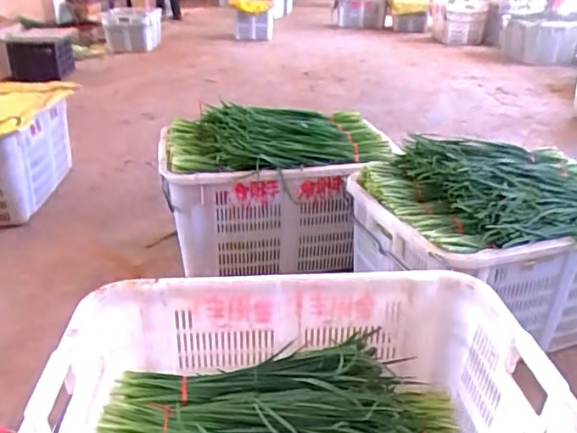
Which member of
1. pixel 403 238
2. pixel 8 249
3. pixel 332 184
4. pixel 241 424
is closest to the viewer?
pixel 241 424

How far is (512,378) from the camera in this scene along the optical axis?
2.703 ft

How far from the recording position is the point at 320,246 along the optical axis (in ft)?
5.24

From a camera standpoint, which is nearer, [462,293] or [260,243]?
[462,293]

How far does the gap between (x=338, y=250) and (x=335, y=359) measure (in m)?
0.67

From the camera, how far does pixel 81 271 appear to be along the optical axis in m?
1.71

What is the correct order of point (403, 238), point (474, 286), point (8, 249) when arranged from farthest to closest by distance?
point (8, 249) > point (403, 238) > point (474, 286)

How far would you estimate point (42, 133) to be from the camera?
212.8cm

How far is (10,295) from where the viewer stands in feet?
5.12

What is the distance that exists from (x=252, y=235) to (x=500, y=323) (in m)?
0.81

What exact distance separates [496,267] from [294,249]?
65.8cm

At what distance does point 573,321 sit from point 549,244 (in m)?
0.32

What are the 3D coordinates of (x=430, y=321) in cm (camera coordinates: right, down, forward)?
(26.6, 19.6, 98.7)

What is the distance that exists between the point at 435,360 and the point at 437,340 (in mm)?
39

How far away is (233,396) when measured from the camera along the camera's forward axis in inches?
35.16

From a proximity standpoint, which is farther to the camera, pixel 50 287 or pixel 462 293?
pixel 50 287

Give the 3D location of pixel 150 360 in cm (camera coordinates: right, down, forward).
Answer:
(-25.1, 26.2, 96.0)

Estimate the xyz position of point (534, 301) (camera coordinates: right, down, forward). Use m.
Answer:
(0.552, 0.192, 1.184)

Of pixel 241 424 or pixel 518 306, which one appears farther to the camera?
pixel 518 306

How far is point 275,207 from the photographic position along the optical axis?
1.49m

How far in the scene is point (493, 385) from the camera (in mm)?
872

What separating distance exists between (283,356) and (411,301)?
0.26 m

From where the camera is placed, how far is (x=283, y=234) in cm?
155.2
